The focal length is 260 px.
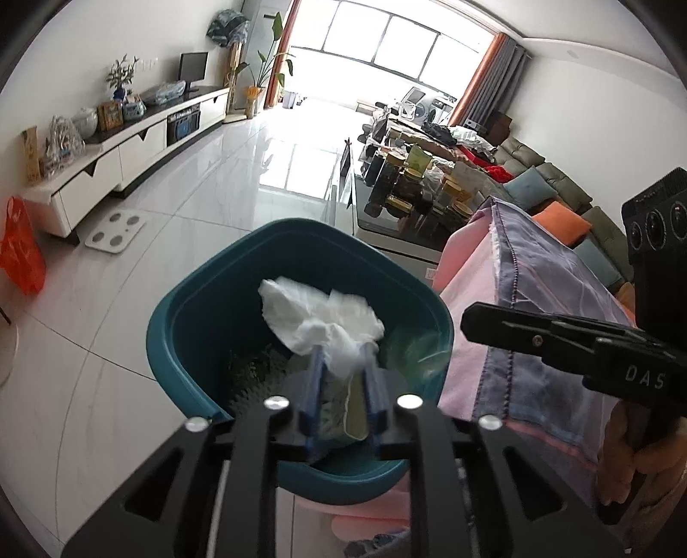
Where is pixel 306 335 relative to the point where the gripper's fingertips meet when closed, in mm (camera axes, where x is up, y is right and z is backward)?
(10, -19, -1)

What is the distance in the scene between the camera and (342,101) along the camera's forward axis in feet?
11.835

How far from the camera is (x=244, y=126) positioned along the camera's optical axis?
6.955 ft

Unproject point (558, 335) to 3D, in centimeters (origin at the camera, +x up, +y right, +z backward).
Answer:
(-2.1, 9.2, -8.5)

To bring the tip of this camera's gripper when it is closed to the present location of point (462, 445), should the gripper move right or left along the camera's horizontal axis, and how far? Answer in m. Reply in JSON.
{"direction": "right", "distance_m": 0.036}

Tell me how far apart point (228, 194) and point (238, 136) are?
103.9cm

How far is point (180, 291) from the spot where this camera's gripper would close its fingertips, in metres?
0.118

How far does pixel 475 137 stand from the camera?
7.457ft

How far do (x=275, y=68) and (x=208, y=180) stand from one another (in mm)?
2083

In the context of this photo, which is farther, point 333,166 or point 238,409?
point 333,166

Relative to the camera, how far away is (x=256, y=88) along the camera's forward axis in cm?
210.6

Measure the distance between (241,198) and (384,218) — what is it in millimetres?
902

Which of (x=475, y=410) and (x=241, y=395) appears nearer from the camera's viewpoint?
(x=475, y=410)

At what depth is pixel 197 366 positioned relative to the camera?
19.3 cm

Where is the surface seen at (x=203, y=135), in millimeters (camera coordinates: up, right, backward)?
(1255, -1181, -1720)

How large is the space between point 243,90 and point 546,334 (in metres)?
3.133

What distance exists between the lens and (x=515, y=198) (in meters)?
1.753

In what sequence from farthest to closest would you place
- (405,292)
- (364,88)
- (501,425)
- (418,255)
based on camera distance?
1. (364,88)
2. (418,255)
3. (405,292)
4. (501,425)

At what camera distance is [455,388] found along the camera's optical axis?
0.156 m

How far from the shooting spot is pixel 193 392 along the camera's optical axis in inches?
4.44

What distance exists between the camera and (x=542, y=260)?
0.220 m

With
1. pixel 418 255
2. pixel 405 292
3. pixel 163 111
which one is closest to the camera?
pixel 405 292

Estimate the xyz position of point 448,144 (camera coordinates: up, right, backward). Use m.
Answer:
(1.387, 1.025, -2.201)

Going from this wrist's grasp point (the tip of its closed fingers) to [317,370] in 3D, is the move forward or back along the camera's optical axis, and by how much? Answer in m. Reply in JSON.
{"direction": "back", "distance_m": 0.033}

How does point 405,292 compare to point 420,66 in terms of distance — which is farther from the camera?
point 420,66

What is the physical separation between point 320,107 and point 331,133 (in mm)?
1426

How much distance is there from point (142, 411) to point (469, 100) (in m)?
4.045
